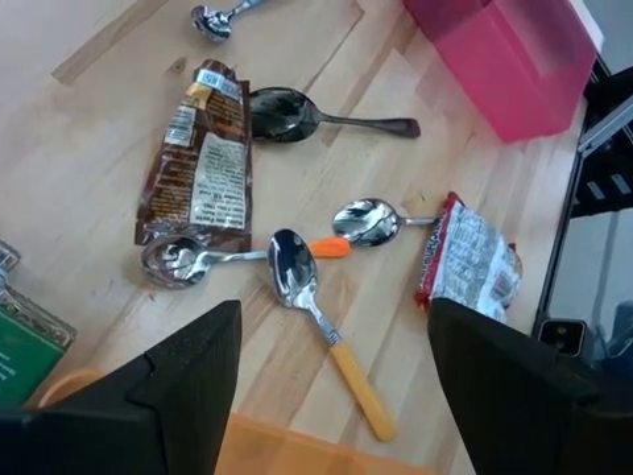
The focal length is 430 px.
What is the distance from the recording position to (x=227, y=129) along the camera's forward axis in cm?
28.9

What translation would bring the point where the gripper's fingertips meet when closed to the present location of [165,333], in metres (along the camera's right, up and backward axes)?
(-0.100, -0.040, -0.153)

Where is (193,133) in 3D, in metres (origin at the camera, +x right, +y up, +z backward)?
(-0.079, 0.066, -0.269)

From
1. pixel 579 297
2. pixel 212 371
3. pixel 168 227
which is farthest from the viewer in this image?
pixel 579 297

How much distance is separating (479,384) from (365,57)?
38.3 centimetres

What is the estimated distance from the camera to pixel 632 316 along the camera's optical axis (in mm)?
1483

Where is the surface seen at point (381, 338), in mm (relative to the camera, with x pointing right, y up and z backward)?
(54, -85, -361)

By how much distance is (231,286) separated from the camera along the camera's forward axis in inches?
11.53

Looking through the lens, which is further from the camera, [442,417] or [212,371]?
[442,417]

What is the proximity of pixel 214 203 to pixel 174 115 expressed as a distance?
0.067 metres

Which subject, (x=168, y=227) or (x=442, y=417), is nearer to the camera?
(x=168, y=227)

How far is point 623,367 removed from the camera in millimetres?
1330

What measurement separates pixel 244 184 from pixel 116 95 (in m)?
0.100

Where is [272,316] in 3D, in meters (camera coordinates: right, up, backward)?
(-0.032, -0.057, -0.307)

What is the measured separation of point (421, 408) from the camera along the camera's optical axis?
0.373m

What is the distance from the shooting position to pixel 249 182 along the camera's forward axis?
1.016ft

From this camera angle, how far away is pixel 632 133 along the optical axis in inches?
27.99

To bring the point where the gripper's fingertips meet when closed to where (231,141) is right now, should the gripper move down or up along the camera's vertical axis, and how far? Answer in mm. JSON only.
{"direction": "up", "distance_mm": 86}

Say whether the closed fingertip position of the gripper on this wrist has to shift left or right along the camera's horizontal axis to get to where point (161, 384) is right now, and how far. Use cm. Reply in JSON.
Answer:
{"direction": "left", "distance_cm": 2.9}

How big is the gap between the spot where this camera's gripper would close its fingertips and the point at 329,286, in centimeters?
23.1

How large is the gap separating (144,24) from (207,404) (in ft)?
0.961

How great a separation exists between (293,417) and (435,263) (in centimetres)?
18.0

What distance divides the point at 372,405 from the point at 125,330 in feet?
0.640

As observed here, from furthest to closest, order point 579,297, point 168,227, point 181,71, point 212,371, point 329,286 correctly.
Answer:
point 579,297
point 329,286
point 181,71
point 168,227
point 212,371

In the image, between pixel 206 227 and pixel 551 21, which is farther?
pixel 551 21

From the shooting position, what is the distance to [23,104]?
0.239 metres

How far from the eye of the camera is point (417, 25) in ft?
1.522
